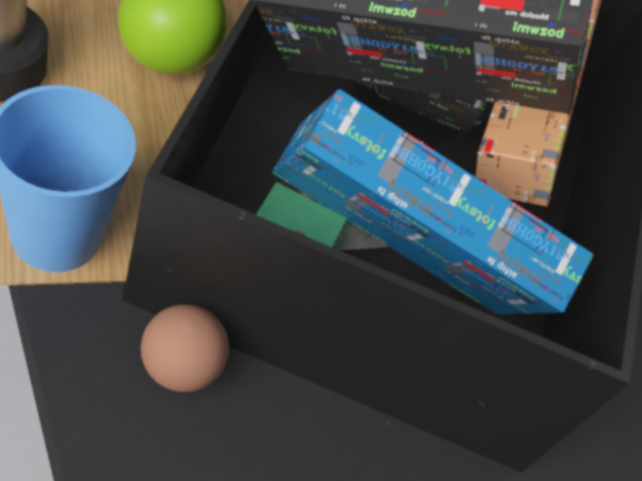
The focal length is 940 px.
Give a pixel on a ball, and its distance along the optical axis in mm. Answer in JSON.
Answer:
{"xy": [184, 348], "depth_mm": 500}

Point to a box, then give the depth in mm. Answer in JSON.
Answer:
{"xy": [431, 209], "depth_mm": 506}

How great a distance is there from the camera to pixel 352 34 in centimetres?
54.8

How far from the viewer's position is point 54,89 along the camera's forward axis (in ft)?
1.699

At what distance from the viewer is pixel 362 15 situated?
0.522 metres

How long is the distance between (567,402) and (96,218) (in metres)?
0.271

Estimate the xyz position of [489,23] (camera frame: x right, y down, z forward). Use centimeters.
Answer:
(8.8, -11.4, 50.5)

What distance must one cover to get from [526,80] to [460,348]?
0.530 feet

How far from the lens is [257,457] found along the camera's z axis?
0.525 metres

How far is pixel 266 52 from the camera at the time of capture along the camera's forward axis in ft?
2.334

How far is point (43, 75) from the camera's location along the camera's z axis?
629mm

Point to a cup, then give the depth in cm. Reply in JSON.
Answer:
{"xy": [61, 159], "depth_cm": 55.7}

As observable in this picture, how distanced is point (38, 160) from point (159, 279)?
105 millimetres

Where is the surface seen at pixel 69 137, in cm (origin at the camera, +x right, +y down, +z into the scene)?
(-14.7, -6.0, 54.5)

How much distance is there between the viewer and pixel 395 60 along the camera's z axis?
1.855 ft

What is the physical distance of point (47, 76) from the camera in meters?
0.641
